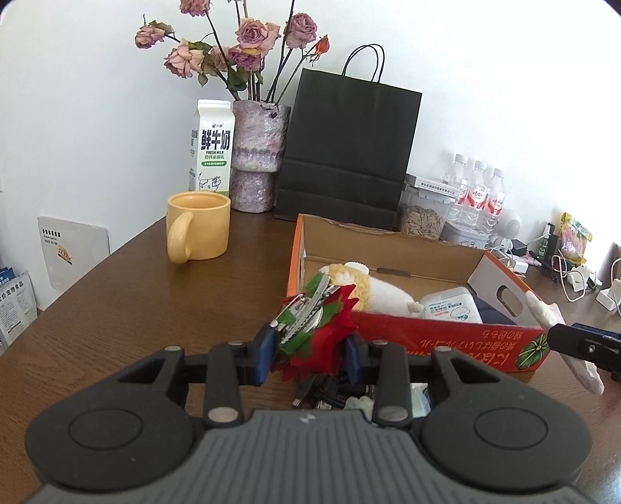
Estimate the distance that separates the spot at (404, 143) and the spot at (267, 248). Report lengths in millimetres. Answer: 346 millimetres
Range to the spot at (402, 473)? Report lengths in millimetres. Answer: 40 millimetres
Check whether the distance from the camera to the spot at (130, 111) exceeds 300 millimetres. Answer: yes
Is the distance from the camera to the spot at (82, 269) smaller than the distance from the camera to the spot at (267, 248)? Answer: no
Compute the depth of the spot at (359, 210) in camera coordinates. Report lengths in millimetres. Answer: 600 millimetres
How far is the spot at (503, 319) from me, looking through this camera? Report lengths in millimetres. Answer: 299 millimetres
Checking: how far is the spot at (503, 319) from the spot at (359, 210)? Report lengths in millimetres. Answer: 376 millimetres
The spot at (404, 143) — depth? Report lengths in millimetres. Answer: 535 millimetres
